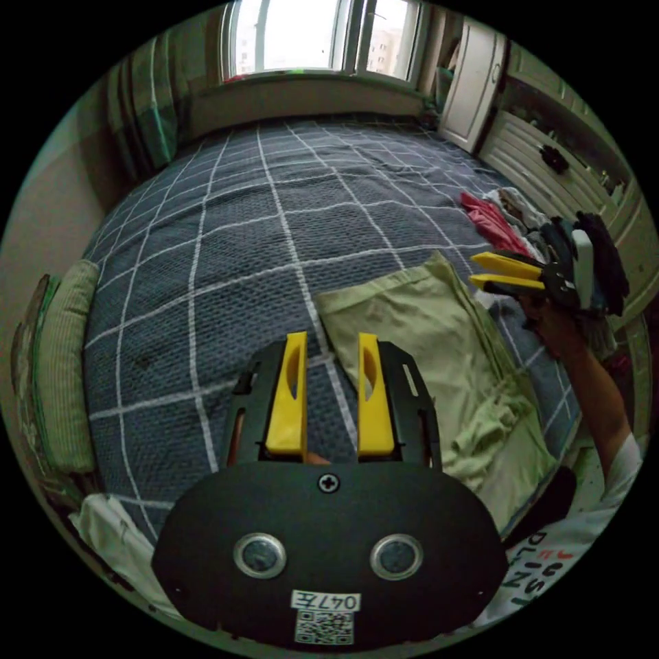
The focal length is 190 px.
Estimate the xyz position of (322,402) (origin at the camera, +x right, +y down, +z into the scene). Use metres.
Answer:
(-0.016, 0.097, 0.265)

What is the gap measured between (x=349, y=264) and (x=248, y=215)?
0.31 metres

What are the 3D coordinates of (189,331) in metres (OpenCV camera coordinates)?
(-0.253, -0.005, 0.281)

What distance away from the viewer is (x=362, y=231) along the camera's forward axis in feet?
1.38

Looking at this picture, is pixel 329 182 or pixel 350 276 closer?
pixel 350 276

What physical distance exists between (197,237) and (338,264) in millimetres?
374

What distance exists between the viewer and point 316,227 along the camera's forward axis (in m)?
0.41

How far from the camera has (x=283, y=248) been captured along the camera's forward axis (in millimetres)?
373

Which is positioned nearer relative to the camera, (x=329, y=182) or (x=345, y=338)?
(x=345, y=338)

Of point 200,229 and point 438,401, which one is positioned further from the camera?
point 200,229

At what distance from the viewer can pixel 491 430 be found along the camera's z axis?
0.754ft

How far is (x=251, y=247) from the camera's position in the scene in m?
0.37

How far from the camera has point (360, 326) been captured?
314 millimetres

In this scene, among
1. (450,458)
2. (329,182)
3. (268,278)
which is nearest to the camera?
(450,458)

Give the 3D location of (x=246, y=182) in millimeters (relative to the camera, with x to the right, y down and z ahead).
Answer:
(-291, -511, 487)

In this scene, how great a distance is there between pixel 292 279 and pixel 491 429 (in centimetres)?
44.2

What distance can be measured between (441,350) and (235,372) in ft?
1.14

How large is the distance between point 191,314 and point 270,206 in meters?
0.35

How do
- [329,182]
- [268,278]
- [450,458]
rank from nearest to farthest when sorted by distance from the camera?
[450,458] < [268,278] < [329,182]

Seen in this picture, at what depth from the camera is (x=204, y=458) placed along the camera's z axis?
212 mm

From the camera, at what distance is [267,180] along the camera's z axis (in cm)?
49.5

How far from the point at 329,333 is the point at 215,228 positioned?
1.338 ft

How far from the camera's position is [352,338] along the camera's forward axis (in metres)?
0.30
